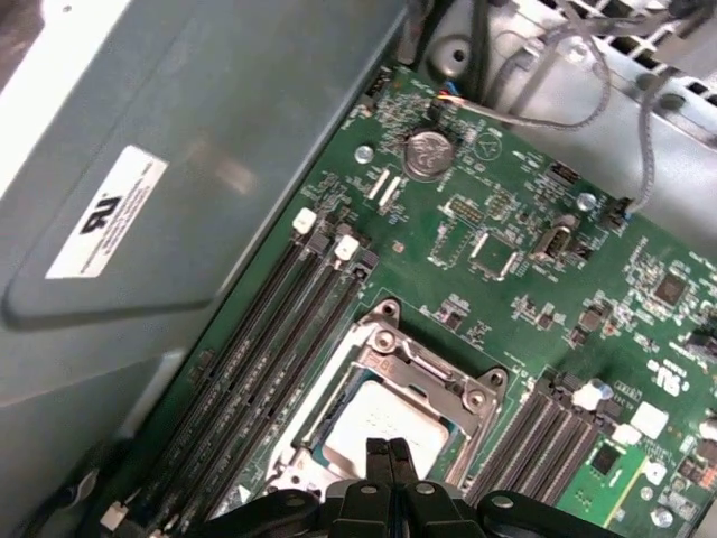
farther from camera: the cpu cover at x=439, y=380 or the spot at x=333, y=43?
Answer:
the cpu cover at x=439, y=380
From this vantage point, how far off is the spot at x=232, y=279 in cm?
Answer:
19cm
Check whether the distance from the camera to the spot at x=231, y=418 is below 8cm. True or false?
Answer:
false
Along the viewing direction, how far away is the spot at x=193, y=40 in cm?
Answer:
8cm
